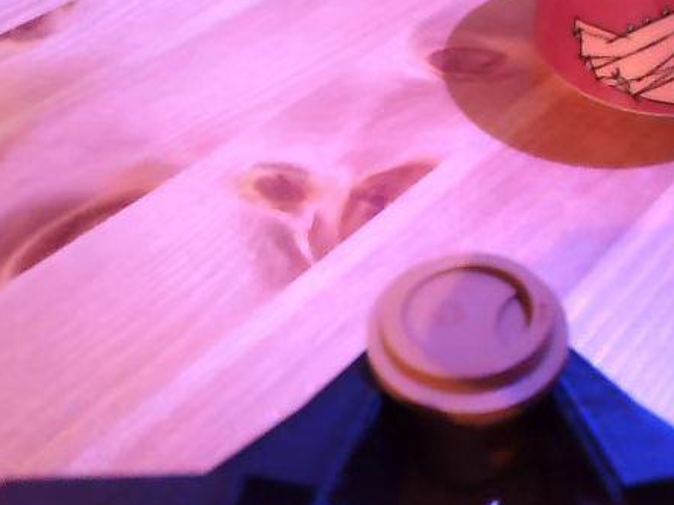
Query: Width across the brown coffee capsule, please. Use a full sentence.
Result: The span of the brown coffee capsule from edge to edge is 1.0in.
